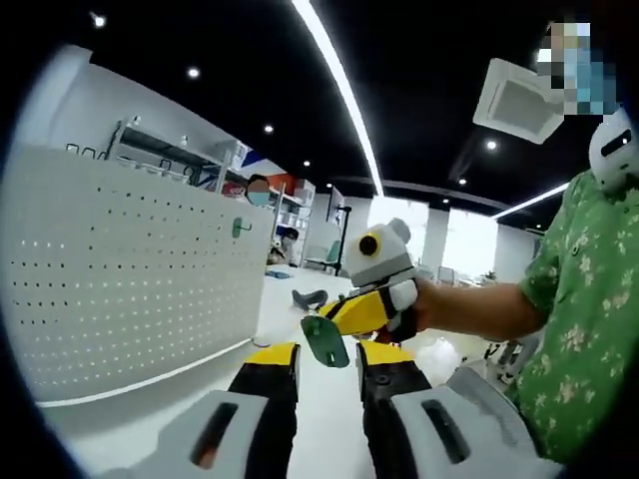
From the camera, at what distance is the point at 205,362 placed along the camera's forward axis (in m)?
0.367

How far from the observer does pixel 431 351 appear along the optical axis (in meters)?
2.241

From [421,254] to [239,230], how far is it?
5704mm

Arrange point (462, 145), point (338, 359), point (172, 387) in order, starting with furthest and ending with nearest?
point (462, 145) → point (172, 387) → point (338, 359)

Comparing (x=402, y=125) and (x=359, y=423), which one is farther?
(x=402, y=125)

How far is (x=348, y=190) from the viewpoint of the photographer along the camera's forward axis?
19.113 feet

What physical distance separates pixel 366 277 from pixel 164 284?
0.322 m

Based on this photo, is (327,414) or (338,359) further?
(327,414)

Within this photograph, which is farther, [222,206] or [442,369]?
[442,369]

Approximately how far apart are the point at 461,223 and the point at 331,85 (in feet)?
16.271

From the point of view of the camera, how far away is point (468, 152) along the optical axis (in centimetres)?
268.0

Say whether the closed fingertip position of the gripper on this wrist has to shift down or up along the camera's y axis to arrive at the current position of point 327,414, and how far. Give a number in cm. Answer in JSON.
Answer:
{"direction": "down", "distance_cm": 27.2}

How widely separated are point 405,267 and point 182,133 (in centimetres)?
322.2

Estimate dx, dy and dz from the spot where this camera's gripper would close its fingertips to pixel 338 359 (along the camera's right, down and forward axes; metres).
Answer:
(0.011, 0.020, -0.010)

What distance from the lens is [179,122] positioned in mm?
2014

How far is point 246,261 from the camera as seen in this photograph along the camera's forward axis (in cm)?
48.4

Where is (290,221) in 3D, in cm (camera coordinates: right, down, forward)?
(-71.9, -49.1, 435.3)

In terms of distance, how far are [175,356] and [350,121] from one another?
342.5 centimetres

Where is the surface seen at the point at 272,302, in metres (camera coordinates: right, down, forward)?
(-0.239, 0.265, 0.916)

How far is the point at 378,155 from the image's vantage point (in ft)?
12.542

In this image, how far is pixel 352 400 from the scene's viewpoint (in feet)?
1.168

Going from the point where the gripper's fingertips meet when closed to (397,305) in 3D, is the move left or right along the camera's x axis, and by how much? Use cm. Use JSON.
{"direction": "right", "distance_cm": 6.2}

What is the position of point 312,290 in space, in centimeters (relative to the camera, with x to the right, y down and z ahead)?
(-7.8, 29.0, 129.9)

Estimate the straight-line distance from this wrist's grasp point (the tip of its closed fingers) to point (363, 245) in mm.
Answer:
135

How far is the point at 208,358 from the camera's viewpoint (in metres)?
0.383

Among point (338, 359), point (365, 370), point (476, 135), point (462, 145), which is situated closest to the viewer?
point (365, 370)

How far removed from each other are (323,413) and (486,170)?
4461mm
